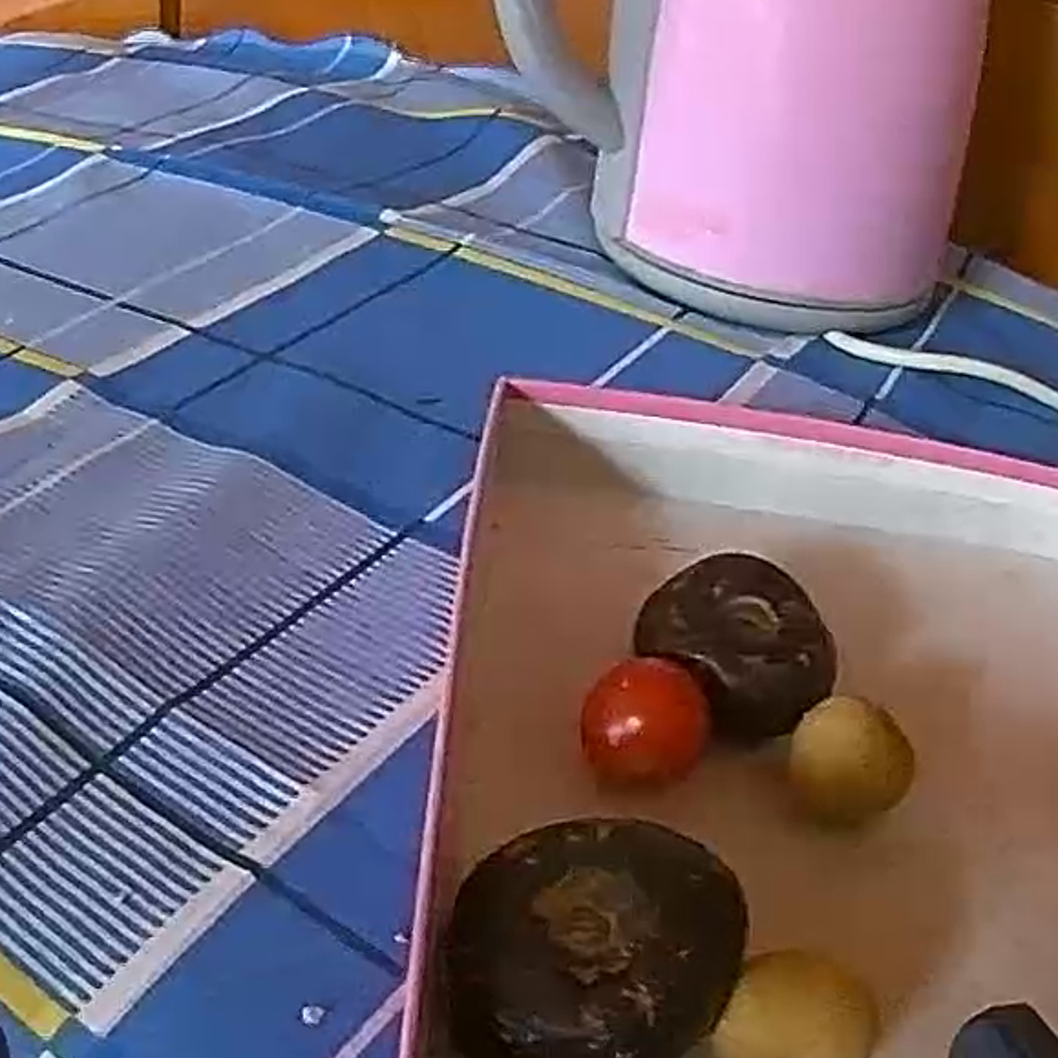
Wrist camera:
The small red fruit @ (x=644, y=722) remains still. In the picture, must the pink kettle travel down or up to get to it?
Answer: down
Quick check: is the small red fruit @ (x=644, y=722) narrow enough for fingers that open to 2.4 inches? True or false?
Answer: True
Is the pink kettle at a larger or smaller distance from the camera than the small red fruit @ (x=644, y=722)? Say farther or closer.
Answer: farther
